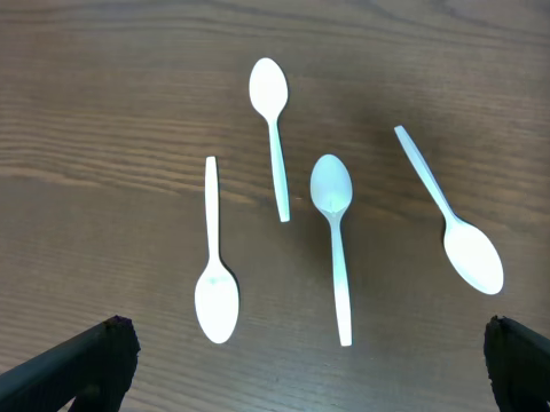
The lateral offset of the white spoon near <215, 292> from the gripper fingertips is 8 centimetres to the left.
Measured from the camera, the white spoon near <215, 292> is 32 centimetres away.
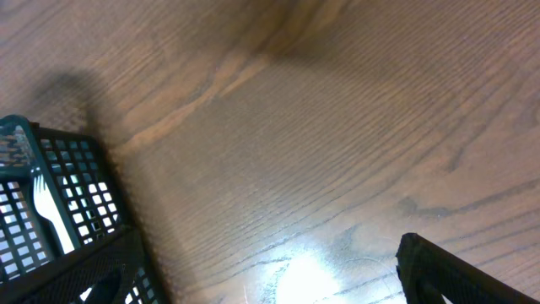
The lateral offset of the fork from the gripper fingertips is 26 centimetres to the left.
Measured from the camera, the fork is 31 centimetres away.
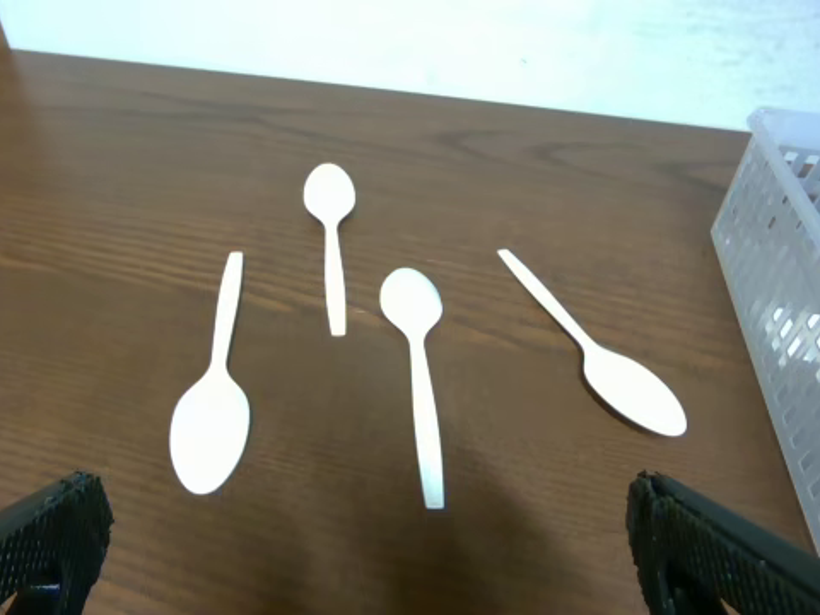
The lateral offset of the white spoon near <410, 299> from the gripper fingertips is 3 centimetres to the right.
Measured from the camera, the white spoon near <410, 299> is 34 centimetres away.
